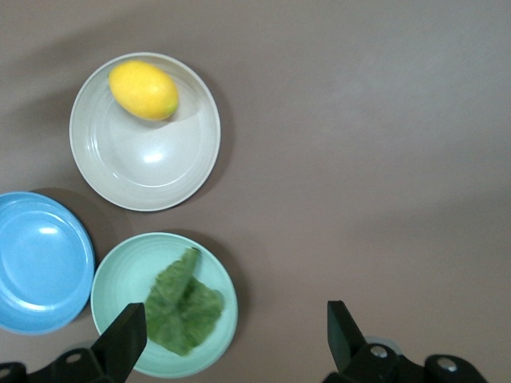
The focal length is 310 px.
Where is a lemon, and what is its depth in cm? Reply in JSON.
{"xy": [142, 88], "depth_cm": 33.4}
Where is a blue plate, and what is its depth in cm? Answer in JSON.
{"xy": [46, 253], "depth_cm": 42.0}
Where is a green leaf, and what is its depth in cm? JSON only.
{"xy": [184, 309], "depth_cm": 40.3}
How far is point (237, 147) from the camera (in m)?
0.398
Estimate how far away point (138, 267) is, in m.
0.411
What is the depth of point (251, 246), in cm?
40.8
